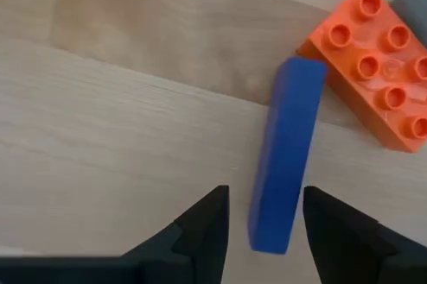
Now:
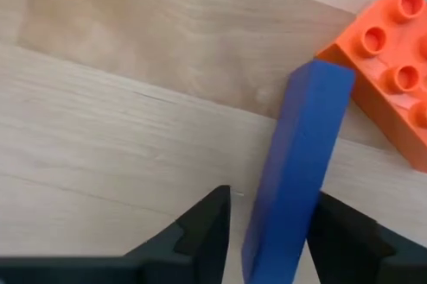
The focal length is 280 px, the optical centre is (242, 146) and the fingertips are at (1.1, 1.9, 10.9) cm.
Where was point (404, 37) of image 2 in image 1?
[366, 32]
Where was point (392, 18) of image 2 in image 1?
[355, 17]
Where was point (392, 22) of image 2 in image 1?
[355, 19]
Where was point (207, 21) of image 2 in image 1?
[202, 20]
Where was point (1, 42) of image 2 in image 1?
[35, 43]
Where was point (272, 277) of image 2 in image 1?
[271, 237]
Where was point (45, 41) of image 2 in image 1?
[70, 43]
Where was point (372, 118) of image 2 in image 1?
[344, 101]
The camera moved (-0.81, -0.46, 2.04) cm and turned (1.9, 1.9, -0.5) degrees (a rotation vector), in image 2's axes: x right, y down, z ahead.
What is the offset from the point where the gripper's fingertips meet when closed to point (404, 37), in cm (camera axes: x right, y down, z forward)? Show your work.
In image 1: (366, 32)
Lens distortion: small
Corrected for the turn = (366, 32) rotated by (-1.9, -1.9, 0.5) degrees = (354, 45)
Parallax in x = 354 - 404 = -50 px
Pixels from centre = 354 - 242 = 112 px
Depth = (focal length * move right - pixels from centre * move ahead) / parallax = (280 * (-0.81) - 112 * 2.04) / (-50) = (-226.8 - 228.48) / (-50) = -455.28 / (-50) = 9.1 cm
Right of the camera = (x - centre x) * depth / focal length = (404 - 242) * 9.1 / 280 = 5.3 cm
Down from the camera = (y - centre y) * depth / focal length = (37 - 146) * 9.1 / 280 = -3.5 cm
From the fingertips = (right, down, depth) - fingertips = (5.3, -3.5, 9.1) - (1.1, 1.9, 10.9) = (4.2, -5.4, -1.8) cm
Between the fingers? no
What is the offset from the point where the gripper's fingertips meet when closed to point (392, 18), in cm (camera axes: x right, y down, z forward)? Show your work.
In image 1: (355, 17)
Lens distortion: small
Corrected for the turn = (355, 17) rotated by (-1.9, -1.9, 0.5) degrees = (344, 31)
Parallax in x = 344 - 392 = -48 px
Pixels from centre = 344 - 242 = 102 px
Depth = (focal length * move right - pixels from centre * move ahead) / parallax = (280 * (-0.81) - 102 * 2.04) / (-48) = (-226.8 - 208.08) / (-48) = -434.88 / (-48) = 9.1 cm
Right of the camera = (x - centre x) * depth / focal length = (392 - 242) * 9.1 / 280 = 4.9 cm
Down from the camera = (y - centre y) * depth / focal length = (18 - 146) * 9.1 / 280 = -4.2 cm
From the fingertips = (right, down, depth) - fingertips = (4.9, -4.2, 9.1) - (1.1, 1.9, 10.9) = (3.8, -6.1, -1.8) cm
Between the fingers? no
